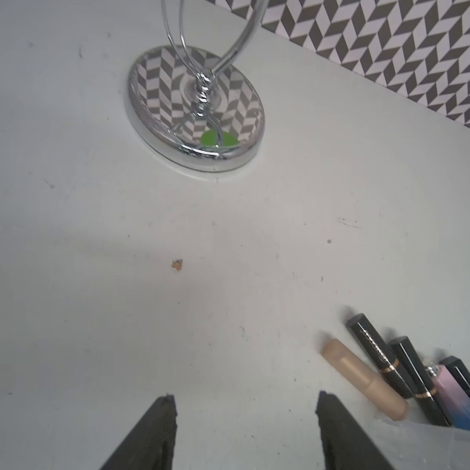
In this image, the pink tube at (454, 401) sits on the gripper's right.
The Euclidean distance from the gripper fingertips to the beige tube at (363, 384) is 189 millimetres.
In the pointing direction, the distance still to close between the jaws and the pink tube at (454, 401) is 105 millimetres.
